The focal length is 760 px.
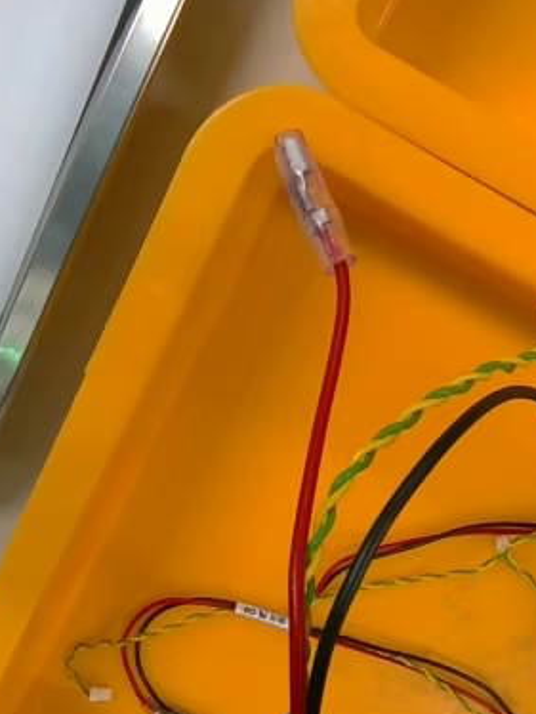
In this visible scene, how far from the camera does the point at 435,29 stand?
0.25 meters

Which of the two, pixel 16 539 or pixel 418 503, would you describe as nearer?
pixel 16 539

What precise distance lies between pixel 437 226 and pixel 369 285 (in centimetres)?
6.8

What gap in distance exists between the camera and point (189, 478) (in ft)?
0.92

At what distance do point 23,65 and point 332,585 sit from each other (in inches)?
8.33

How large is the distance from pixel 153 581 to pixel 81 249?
12.8 cm

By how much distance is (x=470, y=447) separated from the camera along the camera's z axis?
0.27 metres

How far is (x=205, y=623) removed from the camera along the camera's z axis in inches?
11.43

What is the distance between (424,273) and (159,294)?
101 mm

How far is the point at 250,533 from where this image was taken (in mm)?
282

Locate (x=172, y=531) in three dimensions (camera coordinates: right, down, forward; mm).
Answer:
(-36, 67, 285)

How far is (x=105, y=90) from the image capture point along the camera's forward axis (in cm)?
23.1

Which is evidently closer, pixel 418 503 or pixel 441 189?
pixel 441 189

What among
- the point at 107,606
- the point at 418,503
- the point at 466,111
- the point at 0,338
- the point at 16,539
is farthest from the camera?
the point at 107,606

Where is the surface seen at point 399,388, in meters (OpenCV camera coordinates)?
(0.047, 0.012, 0.267)

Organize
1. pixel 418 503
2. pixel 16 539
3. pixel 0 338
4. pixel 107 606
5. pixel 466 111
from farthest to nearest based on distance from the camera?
pixel 107 606 > pixel 418 503 > pixel 0 338 > pixel 16 539 > pixel 466 111

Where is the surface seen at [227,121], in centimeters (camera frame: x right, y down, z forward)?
(-1.0, -5.8, 19.2)

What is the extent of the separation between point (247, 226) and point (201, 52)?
6.5cm

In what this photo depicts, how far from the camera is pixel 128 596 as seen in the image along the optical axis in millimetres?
292

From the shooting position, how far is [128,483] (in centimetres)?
28.3

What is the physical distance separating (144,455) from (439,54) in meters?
0.17

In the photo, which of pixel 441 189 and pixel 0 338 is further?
pixel 0 338

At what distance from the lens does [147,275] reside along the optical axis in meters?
0.20
